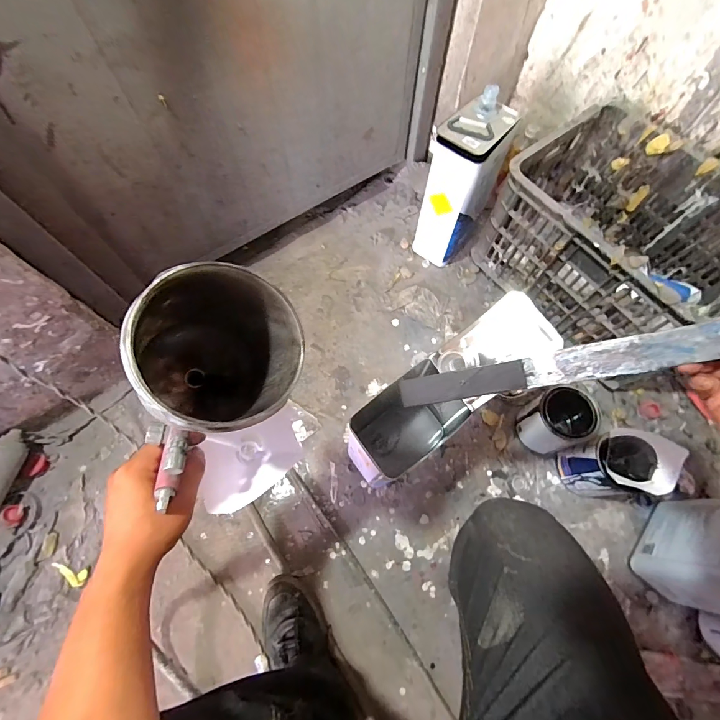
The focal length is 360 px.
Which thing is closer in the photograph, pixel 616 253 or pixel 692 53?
pixel 616 253

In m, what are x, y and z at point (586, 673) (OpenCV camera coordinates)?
(0.222, 0.308, 0.355)

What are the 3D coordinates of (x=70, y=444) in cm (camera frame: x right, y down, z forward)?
(-59.7, 17.5, 74.6)

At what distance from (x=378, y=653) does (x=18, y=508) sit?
72.6 centimetres

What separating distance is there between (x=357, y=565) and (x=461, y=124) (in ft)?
2.75

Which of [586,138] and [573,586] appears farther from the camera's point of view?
[586,138]

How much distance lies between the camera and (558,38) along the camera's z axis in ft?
2.72

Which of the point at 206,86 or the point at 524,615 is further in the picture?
the point at 206,86

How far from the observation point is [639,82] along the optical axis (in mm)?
761

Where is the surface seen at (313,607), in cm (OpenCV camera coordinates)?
(-8.1, 42.6, 62.3)

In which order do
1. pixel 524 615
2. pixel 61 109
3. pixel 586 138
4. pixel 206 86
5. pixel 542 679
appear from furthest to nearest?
pixel 586 138, pixel 206 86, pixel 61 109, pixel 524 615, pixel 542 679

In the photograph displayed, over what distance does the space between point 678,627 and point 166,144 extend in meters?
1.23

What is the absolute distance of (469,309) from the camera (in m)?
0.89

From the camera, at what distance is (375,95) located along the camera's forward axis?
2.613ft

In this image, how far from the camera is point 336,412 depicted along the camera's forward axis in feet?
2.58

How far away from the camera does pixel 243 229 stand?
85.7 cm

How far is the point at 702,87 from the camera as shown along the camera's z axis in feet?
2.26

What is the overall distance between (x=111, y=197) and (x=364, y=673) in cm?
91.8

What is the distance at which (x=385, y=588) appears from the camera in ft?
2.16

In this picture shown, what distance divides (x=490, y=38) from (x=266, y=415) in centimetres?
98.5

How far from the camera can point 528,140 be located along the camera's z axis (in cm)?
89.3

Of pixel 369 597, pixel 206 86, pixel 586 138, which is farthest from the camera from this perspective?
pixel 586 138

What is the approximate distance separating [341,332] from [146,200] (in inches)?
18.19
